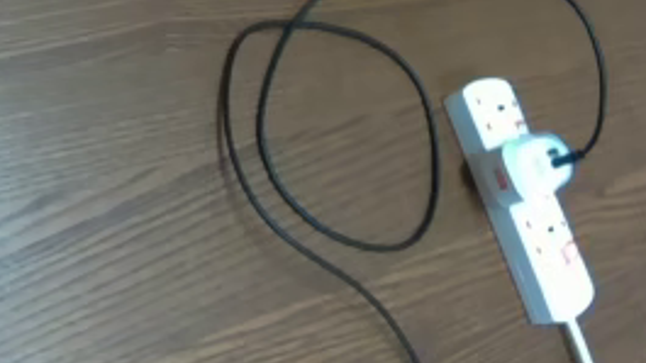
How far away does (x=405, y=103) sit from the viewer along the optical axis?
0.690 meters

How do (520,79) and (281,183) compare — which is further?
(520,79)

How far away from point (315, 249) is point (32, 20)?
263 millimetres

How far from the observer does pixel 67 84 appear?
516mm

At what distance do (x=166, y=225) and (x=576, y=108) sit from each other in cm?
46.0

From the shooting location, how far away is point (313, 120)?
630mm

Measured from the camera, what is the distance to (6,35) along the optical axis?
49.8 centimetres

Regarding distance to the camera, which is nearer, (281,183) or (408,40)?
(281,183)

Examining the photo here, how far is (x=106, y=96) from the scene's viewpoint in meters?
0.530

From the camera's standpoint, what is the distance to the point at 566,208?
0.775 meters

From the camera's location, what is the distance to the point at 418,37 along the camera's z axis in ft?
2.361

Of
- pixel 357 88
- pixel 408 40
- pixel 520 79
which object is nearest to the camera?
pixel 357 88

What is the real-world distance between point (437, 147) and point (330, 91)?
112 mm

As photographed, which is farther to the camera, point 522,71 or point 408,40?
point 522,71

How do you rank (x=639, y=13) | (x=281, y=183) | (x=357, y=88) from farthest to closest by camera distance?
(x=639, y=13)
(x=357, y=88)
(x=281, y=183)

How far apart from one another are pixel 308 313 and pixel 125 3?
261 mm

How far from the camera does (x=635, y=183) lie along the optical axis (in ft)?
2.763

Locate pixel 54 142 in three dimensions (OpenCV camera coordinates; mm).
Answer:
(-176, -26, 500)

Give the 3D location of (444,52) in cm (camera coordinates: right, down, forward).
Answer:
(10.4, -11.5, 73.3)

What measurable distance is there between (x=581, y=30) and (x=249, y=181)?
1.439 ft

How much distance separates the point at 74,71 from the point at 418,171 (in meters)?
0.299

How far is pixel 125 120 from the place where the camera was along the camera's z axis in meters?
0.534

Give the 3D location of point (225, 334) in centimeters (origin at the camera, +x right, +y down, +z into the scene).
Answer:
(-6.8, 10.5, 54.2)
